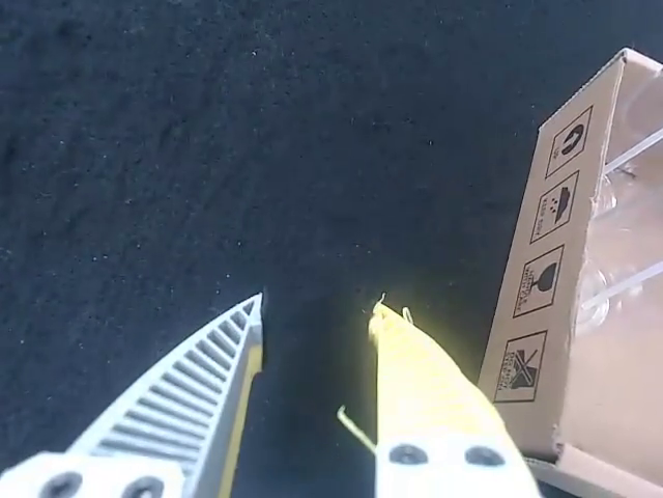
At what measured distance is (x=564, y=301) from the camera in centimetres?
14.8

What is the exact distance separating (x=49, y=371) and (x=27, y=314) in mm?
21

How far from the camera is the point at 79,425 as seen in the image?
148 mm

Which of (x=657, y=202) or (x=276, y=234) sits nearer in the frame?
(x=276, y=234)

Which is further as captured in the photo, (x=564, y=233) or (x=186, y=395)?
(x=564, y=233)

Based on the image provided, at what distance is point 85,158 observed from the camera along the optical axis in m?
0.18

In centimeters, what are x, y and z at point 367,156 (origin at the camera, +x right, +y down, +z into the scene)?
(2.1, -3.8, 20.5)

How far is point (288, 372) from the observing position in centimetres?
16.6

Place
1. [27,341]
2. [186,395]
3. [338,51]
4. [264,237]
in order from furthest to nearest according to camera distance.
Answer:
[338,51] → [264,237] → [27,341] → [186,395]

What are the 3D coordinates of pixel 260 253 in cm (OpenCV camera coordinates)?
(-2.2, 0.4, 18.0)

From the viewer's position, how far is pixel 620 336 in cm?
19.6

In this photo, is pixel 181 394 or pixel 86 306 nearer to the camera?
pixel 181 394

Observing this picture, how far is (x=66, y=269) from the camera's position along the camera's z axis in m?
0.16

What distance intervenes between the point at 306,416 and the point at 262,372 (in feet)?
0.07

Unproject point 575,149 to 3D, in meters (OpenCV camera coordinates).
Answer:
(0.099, -0.036, 0.183)

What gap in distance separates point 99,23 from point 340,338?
168mm

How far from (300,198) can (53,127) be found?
0.10m

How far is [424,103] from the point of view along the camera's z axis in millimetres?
222

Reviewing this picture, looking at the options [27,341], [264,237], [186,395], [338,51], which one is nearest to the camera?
[186,395]

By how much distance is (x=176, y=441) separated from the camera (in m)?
0.08

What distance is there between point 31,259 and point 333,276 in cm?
10.6

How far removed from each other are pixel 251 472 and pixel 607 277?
0.17 meters

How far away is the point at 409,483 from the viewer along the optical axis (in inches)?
2.81
